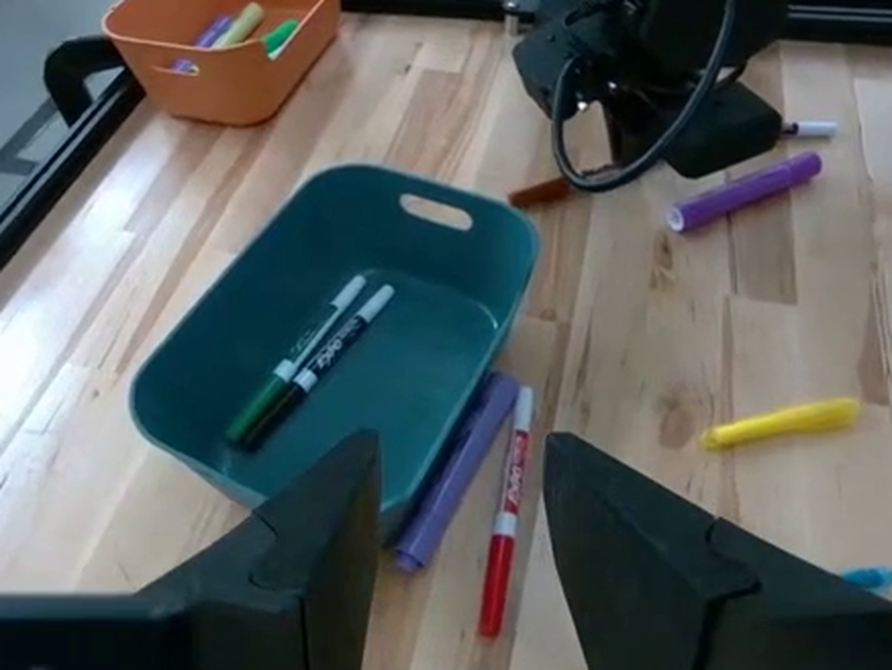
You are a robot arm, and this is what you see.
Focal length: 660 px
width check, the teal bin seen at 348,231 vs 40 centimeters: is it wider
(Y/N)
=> N
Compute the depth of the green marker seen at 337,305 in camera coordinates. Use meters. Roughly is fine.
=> It's 0.42 meters away.
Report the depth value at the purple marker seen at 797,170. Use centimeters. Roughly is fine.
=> Depth: 45 centimeters.
